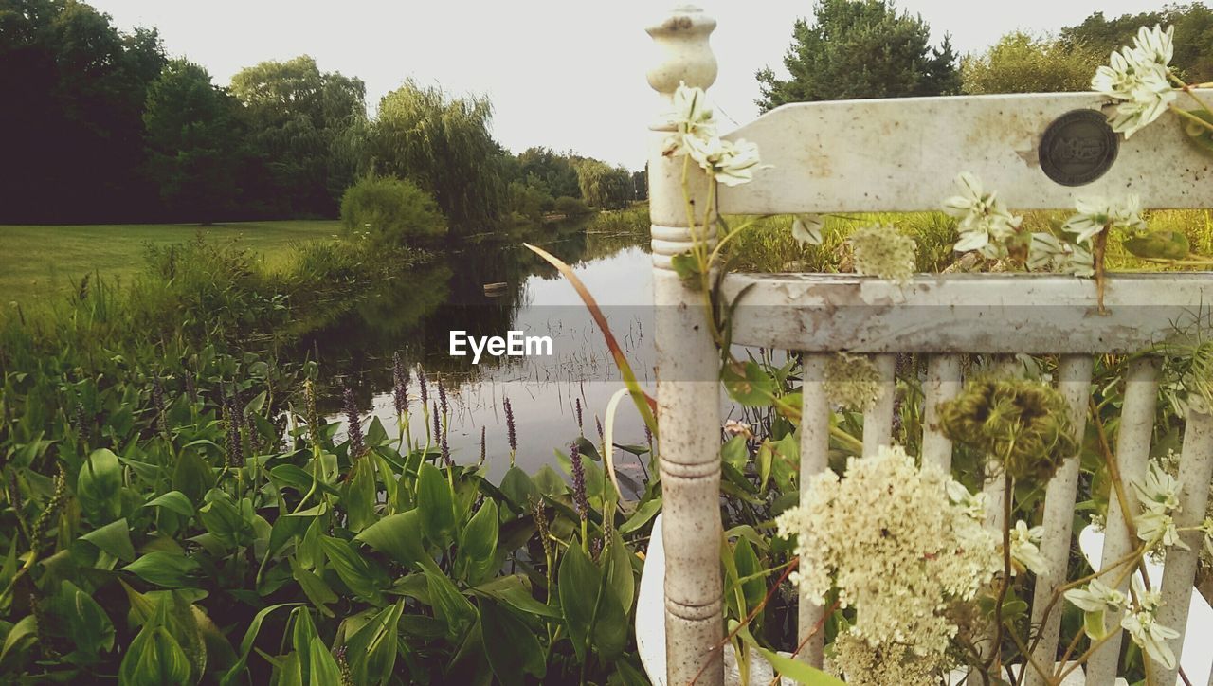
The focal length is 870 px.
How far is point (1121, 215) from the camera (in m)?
0.96
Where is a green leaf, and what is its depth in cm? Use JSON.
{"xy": [577, 595], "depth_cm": 136.8}
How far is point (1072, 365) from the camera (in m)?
1.01
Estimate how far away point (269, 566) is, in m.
1.59
